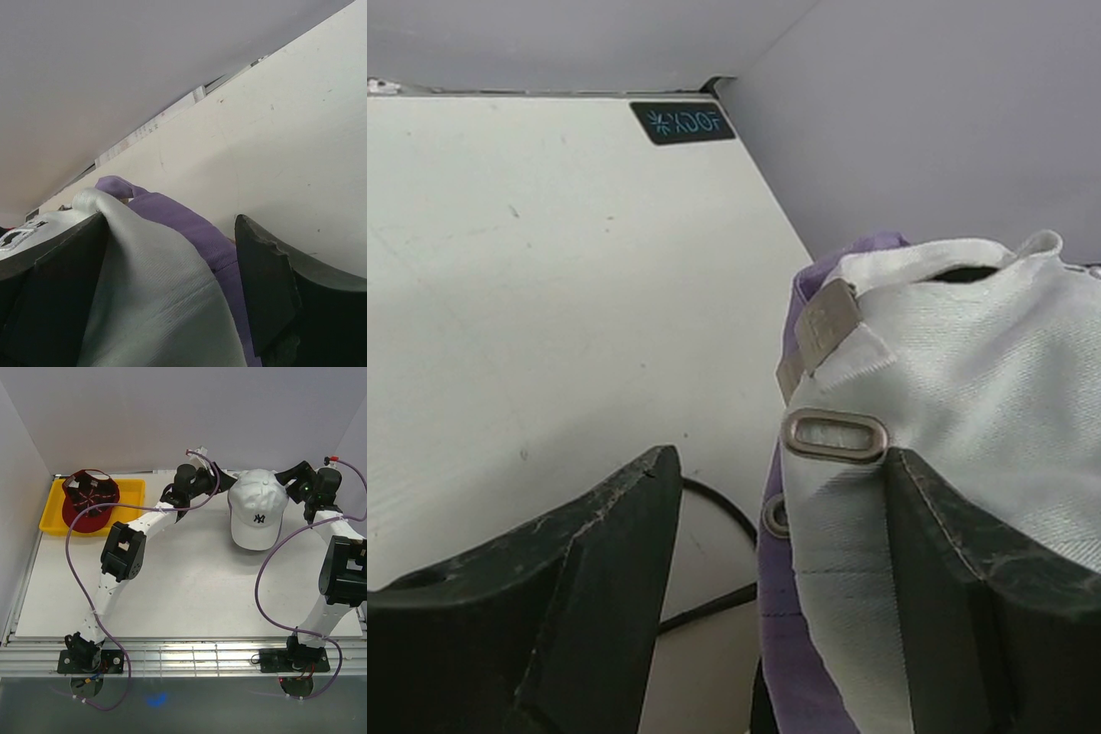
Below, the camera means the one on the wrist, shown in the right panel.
How far is the lavender cap near (796, 624) from the end of the gripper fingers?
[A] 4.0 cm [B] 1.8 cm [C] 0.8 cm [D] 0.4 cm
[A] 4.0 cm
